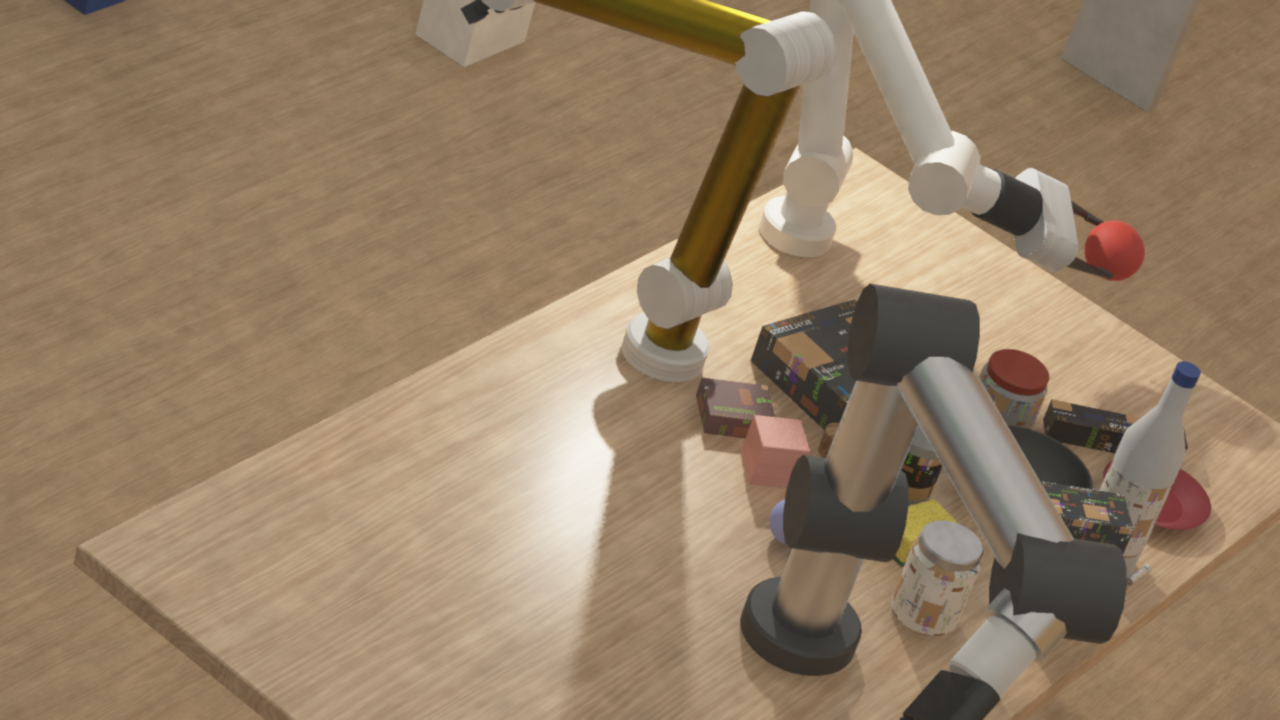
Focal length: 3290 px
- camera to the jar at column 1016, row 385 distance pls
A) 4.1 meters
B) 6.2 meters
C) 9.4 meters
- A)
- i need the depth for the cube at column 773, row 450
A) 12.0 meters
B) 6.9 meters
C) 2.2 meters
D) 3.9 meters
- D)
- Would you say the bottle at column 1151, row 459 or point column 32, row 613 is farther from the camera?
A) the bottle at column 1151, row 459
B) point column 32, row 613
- B)
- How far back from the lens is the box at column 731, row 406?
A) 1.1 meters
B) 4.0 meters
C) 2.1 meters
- B)
